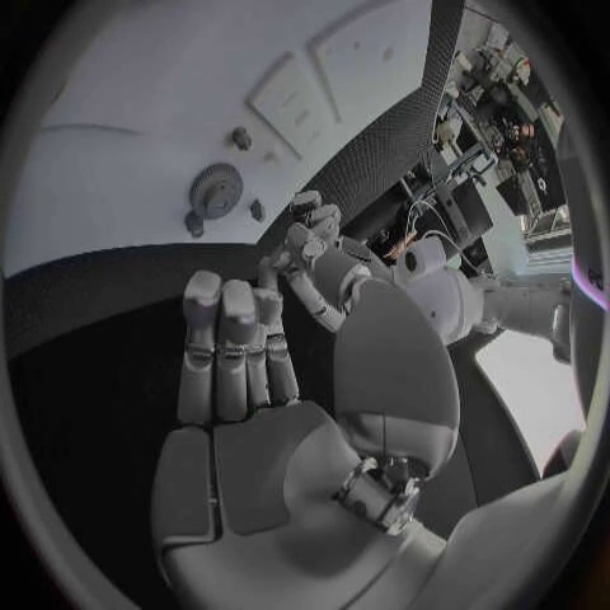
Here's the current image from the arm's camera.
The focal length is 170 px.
* **camera range to the spot at pixel column 356, row 210 (mm):** 546
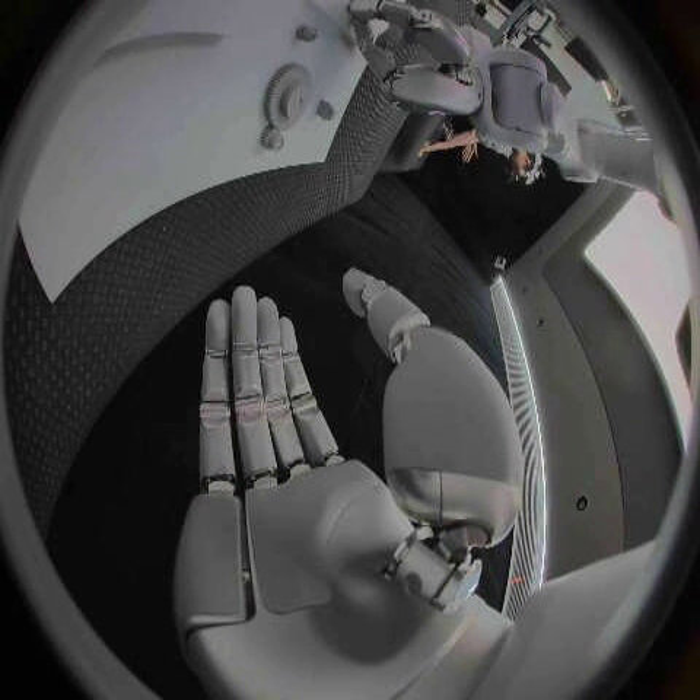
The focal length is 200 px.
* **camera range to the spot at pixel column 212, row 282 (mm):** 244
